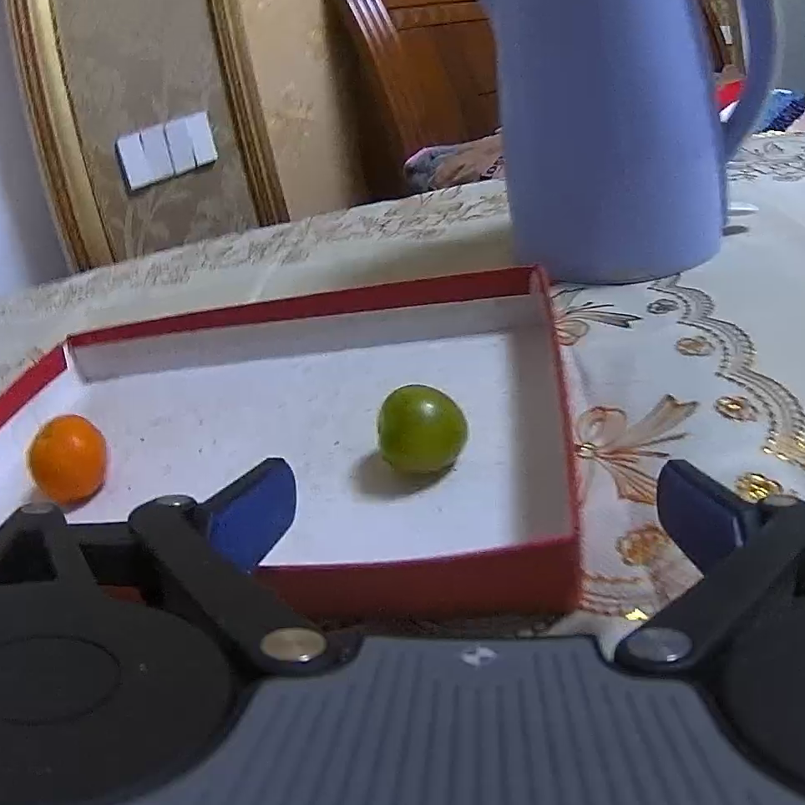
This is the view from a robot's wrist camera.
- Measuring how far the green fruit near column 421, row 424 is from the lilac kettle, with the tape's end hooked on the green fruit near column 421, row 424, which way does the tape run across the photo: right or left?
- right
- In a camera frame with z pointing forward, is the z-offset from the green fruit near column 421, row 424 to the lilac kettle negative or positive?
- positive
- Towing the lilac kettle and the green fruit near column 421, row 424 away from the lens together, is the lilac kettle the trailing one?
- no
- Suppose the lilac kettle is pushed on its right side, camera view. Does it slide toward the green fruit near column 421, row 424?
- yes
